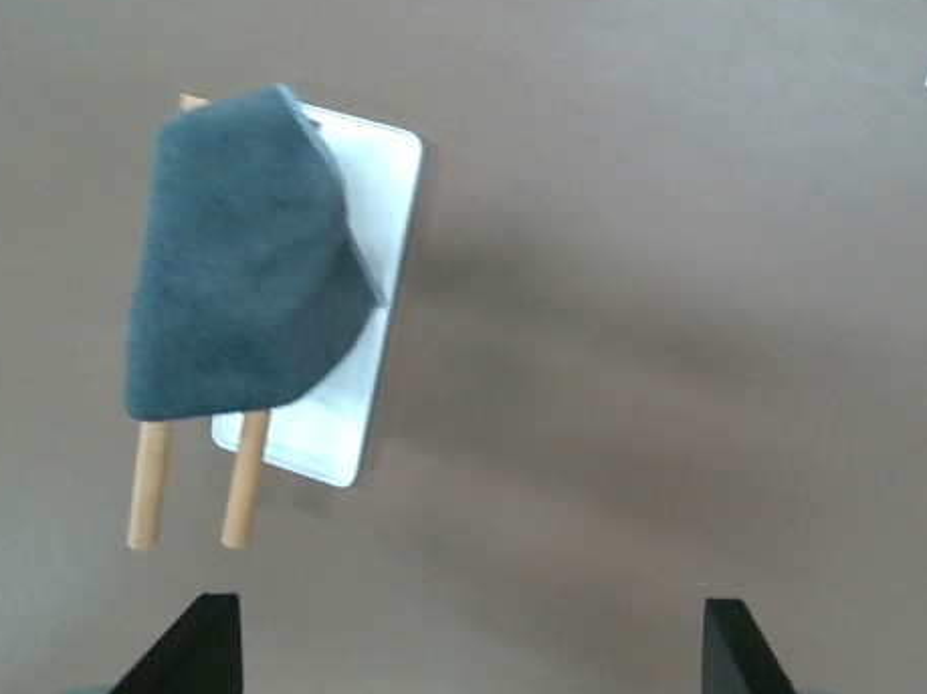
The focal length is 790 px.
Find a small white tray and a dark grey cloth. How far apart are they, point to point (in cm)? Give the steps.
Small white tray: at (320, 430), depth ≈ 52.0 cm
Dark grey cloth: at (251, 297), depth ≈ 37.6 cm
Difference across the image ≈ 8.5 cm
Depth difference = 52.0 - 37.6 = 14.4 cm
Total distance = sqrt(difference across the image^2 + depth difference^2) = sqrt(8.5^2 + 14.4^2) = 16.7 cm
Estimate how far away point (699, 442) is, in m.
0.478
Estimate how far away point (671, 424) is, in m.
0.479
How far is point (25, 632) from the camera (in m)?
0.618
